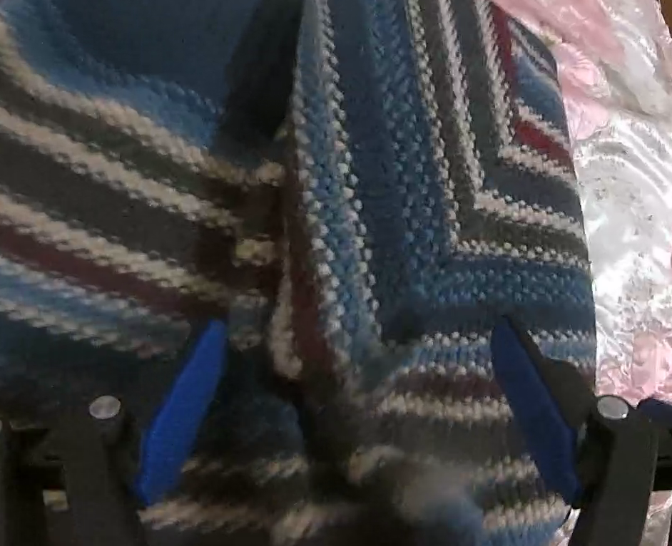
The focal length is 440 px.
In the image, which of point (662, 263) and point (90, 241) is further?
point (662, 263)

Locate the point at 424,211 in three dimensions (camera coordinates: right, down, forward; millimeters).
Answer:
(28, -19, 135)

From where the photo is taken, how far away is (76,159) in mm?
115

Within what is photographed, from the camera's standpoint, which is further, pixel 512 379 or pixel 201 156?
pixel 201 156

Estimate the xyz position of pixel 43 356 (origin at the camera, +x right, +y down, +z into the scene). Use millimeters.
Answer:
(-84, 27, 105)

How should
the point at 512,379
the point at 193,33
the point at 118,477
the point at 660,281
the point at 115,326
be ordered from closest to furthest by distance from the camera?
the point at 118,477 → the point at 512,379 → the point at 115,326 → the point at 193,33 → the point at 660,281

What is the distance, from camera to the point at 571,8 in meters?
0.381

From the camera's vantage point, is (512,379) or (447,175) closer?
(512,379)

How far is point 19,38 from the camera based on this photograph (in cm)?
9.6

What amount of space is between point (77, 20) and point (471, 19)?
16.0 cm

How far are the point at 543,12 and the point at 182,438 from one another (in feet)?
1.468

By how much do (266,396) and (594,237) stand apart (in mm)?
300

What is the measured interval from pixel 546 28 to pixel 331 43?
12.04 inches

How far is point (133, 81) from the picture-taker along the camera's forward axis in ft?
0.416

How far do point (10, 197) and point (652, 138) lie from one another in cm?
57.7

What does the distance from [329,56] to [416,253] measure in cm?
7.2

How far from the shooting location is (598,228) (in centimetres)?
31.8

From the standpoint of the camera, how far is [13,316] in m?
0.102

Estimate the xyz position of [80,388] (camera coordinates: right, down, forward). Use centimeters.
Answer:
(-7.5, 3.6, 11.0)

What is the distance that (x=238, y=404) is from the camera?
13.3 centimetres

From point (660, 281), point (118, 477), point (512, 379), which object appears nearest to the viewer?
point (118, 477)

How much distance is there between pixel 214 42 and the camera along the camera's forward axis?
0.144 metres

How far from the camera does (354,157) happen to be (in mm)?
132
